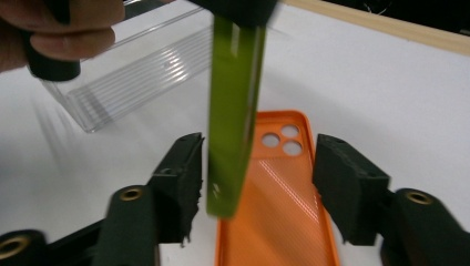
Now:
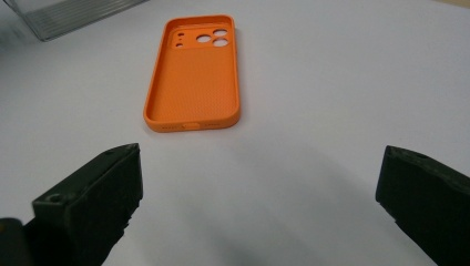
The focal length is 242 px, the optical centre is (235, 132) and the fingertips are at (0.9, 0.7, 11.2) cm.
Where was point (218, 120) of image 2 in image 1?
out of view
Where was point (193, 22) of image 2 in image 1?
[257, 117]
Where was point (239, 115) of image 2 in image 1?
out of view
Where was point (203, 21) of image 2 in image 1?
[269, 116]
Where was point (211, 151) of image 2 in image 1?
out of view
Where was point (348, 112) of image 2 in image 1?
out of view
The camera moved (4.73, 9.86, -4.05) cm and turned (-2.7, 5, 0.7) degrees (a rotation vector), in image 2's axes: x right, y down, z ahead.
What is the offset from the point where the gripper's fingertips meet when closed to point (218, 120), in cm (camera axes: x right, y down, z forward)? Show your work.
In image 1: out of view, so can't triangulate
Depth ≈ 17.7 cm
Right of the camera = (x − centre x) × depth ÷ focal length = (218 − 235) × 17.7 ÷ 242 = -1.2 cm
Down from the camera = (y − centre y) × depth ÷ focal length = (120 − 132) × 17.7 ÷ 242 = -0.9 cm
From the fingertips = (right, down, depth) − fingertips = (-1.2, -0.9, 17.7) − (0.9, 0.7, 11.2) = (-2.1, -1.6, 6.5) cm
If I closed now, would that point be between the fingertips? no
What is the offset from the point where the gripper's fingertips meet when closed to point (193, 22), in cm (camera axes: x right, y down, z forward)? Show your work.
In image 1: (257, 117)
Lens distortion: small
Corrected for the turn = (257, 117) rotated by (2.7, -5, -0.7) degrees = (236, 105)
Shift in y = 105 − 22 = 83 px
Pixels from centre = 105 − 132 = -27 px
Depth = (focal length × move down − pixels from centre × move ahead) ÷ shift = (242 × 9.86 − (-27) × (-4.05)) ÷ 83 = (2386.12 − 109.35) ÷ 83 = 2276.77 ÷ 83 = 27.4 cm
Right of the camera = (x − centre x) × depth ÷ focal length = (193 − 235) × 27.4 ÷ 242 = -4.8 cm
Down from the camera = (y − centre y) × depth ÷ focal length = (22 − 132) × 27.4 ÷ 242 = -12.5 cm
From the fingertips = (right, down, depth) − fingertips = (-4.8, -12.5, 27.4) − (0.9, 0.7, 11.2) = (-5.7, -13.2, 16.2) cm
If I closed now, would that point be between the fingertips? no
